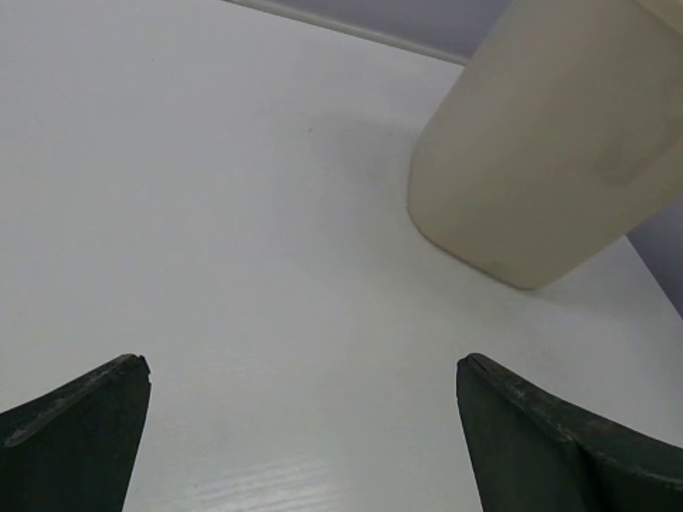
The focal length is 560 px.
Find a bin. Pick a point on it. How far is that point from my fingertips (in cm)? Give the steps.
Where the fingertips would meet: at (303, 366), depth ≈ 14.9 cm
Bin: at (607, 95), depth ≈ 39.2 cm
Ahead = object depth − fingertip depth = 39.2 − 14.9 = 24.3 cm
Right of the fingertips ≈ 20.7 cm
Down from the fingertips ≈ -16.6 cm
Distance = √(ahead² + right² + down²) = √(24.3² + 20.7² + (-16.6)²) = 36.0 cm
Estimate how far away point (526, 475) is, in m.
0.102
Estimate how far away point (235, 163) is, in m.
0.466
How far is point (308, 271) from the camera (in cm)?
43.5
